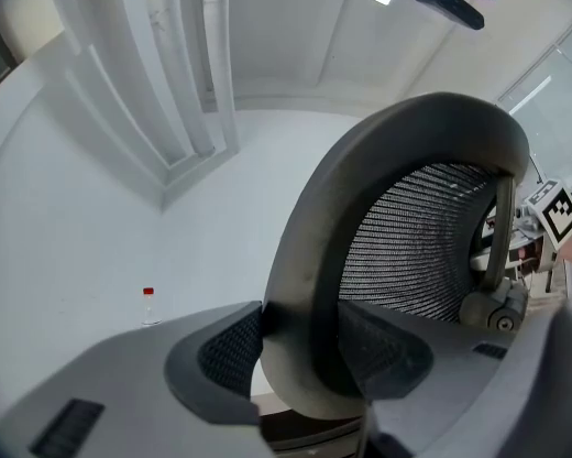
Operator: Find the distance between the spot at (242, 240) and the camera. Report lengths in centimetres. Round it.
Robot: 93 centimetres.
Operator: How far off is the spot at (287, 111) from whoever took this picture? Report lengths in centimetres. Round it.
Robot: 134 centimetres.
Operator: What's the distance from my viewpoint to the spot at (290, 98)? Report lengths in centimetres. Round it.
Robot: 157 centimetres.
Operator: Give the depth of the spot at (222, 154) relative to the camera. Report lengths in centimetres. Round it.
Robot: 112 centimetres.
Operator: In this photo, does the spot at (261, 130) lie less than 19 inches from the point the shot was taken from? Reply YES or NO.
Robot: NO.
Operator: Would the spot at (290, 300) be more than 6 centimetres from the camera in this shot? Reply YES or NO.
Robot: YES.
